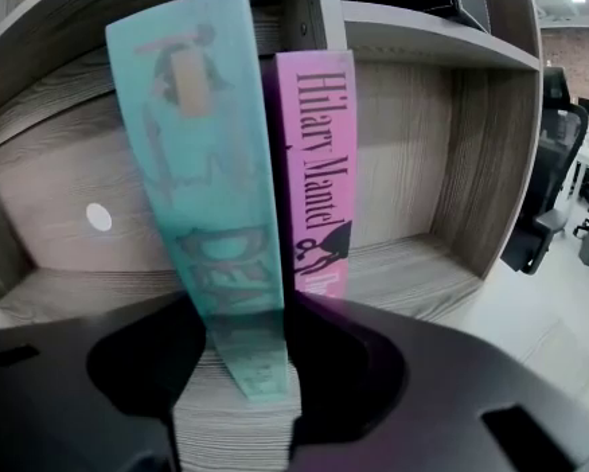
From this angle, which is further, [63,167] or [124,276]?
[124,276]

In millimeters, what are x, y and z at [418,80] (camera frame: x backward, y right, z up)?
(-207, 175, 189)

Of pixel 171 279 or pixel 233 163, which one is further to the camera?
pixel 171 279

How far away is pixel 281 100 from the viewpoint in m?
0.062

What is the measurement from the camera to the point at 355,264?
1.019ft

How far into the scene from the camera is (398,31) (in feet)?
0.266

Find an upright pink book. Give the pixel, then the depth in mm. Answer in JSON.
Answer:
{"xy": [319, 175], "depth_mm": 81}

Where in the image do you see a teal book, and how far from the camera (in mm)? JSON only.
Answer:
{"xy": [214, 202], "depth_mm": 57}

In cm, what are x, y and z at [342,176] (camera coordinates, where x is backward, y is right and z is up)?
(-8.4, 2.1, 2.4)

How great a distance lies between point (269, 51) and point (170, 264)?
322mm

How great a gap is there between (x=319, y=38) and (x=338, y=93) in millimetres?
50

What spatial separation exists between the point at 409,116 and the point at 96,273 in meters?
0.566

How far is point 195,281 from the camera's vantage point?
73mm

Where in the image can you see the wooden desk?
(227, 424)

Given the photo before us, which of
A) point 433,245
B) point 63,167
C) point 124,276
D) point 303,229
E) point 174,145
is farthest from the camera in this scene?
point 433,245

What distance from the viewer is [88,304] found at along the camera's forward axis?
21.8 cm

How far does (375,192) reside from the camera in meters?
0.288

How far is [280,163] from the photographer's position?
0.083m

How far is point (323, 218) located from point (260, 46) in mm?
184

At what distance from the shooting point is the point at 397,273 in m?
0.290
